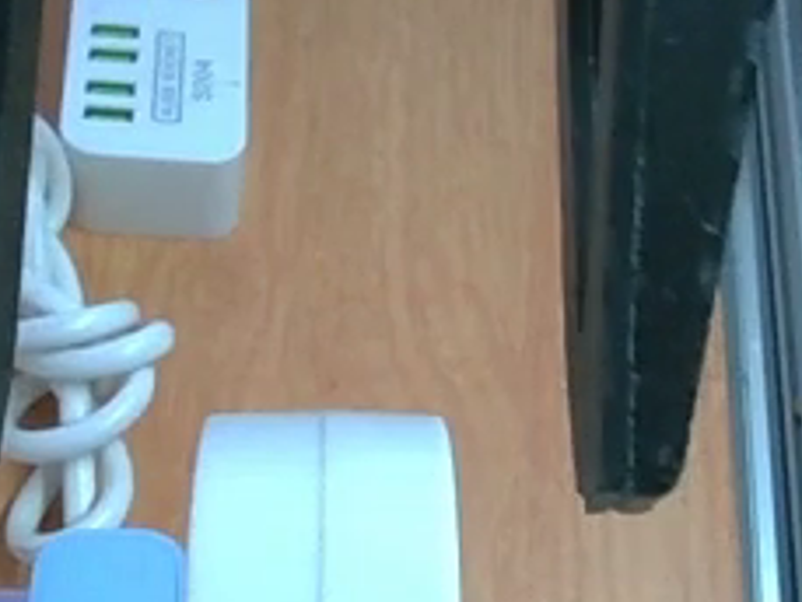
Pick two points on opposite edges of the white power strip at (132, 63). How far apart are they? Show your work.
Physical size ≈ 4.8 cm
Endpoints: (68, 63), (246, 63)
Size in the image = 246 - 68 = 178 px
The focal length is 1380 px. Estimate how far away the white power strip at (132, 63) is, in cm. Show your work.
Depth = focal length * physical size / size in the image = 1380 * 4.8 / 178 = 37.2 cm
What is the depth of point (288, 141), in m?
0.40
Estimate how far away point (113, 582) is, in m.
0.24
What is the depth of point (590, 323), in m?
0.10
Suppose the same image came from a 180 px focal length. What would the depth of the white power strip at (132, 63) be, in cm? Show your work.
Depth = focal length * physical size / size in the image = 180 * 4.8 / 178 = 4.9 cm
